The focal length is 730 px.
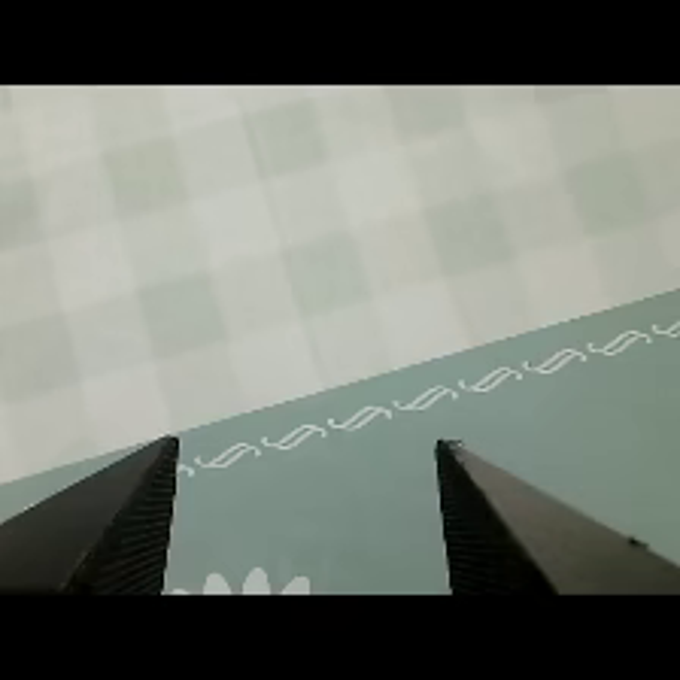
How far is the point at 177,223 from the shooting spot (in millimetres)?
392

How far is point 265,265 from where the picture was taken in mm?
388

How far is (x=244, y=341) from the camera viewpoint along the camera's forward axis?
383mm

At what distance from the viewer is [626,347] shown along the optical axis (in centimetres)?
38.1

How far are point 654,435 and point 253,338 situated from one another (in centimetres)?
21.2

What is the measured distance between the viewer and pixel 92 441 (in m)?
0.376

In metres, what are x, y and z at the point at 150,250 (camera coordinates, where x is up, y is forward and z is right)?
(0.054, 0.390, -0.089)

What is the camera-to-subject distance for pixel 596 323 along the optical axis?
1.257 ft

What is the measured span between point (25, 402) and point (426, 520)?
0.215m

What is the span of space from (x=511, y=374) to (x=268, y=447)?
131 millimetres

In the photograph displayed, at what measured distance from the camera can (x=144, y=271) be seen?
15.28 inches

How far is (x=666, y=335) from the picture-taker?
0.382m

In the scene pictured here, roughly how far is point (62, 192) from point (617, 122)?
0.305 metres

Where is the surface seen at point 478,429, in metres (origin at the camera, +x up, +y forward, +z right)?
(-0.040, 0.375, 0.083)

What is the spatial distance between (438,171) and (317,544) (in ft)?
0.682

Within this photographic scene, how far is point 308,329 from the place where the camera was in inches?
15.10

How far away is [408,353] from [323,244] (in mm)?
74

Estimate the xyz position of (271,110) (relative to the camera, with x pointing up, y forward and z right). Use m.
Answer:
(0.133, 0.401, -0.025)
